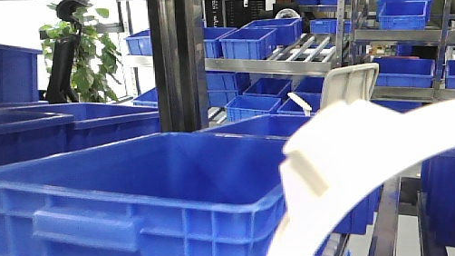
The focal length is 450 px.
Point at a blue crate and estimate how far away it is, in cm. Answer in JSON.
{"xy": [8, 66], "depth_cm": 118.1}
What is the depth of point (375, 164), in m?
0.100
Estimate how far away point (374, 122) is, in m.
0.110
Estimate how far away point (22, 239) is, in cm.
42.2
